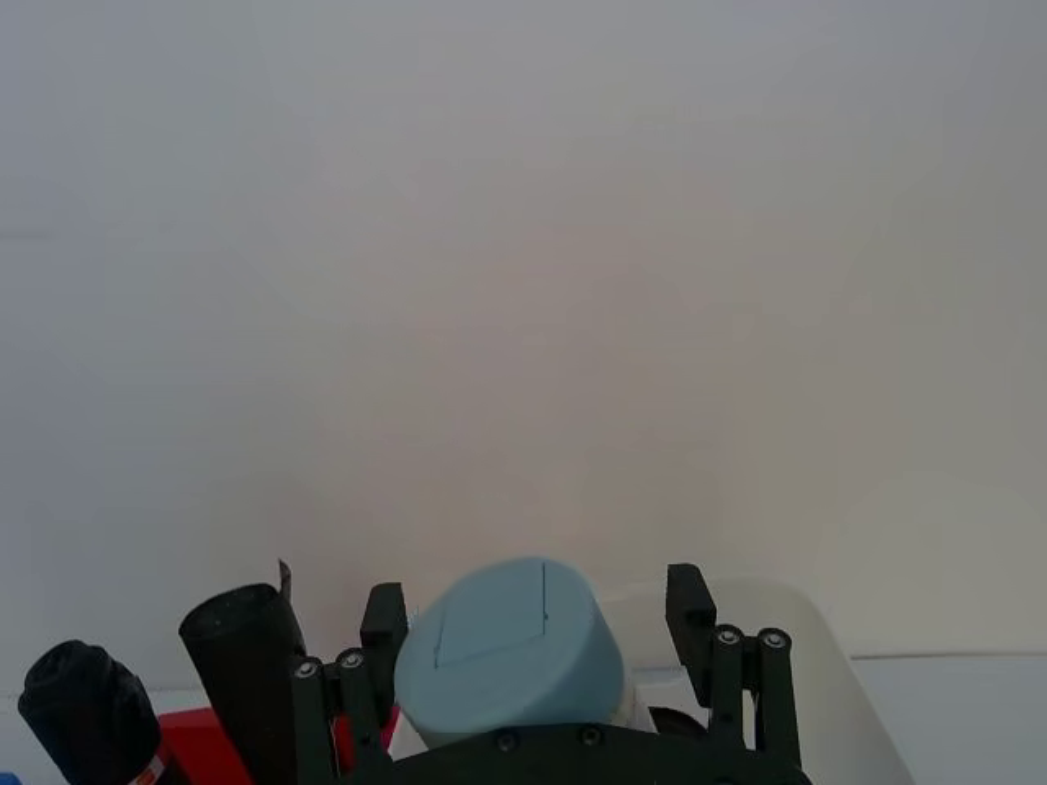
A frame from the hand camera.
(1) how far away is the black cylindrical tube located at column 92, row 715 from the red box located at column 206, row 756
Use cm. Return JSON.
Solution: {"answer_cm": 10.8}
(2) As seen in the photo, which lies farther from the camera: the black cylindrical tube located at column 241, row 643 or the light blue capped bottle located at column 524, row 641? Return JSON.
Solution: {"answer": "black cylindrical tube"}
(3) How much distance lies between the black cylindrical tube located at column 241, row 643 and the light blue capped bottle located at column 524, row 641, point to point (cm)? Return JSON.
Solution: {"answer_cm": 23.4}
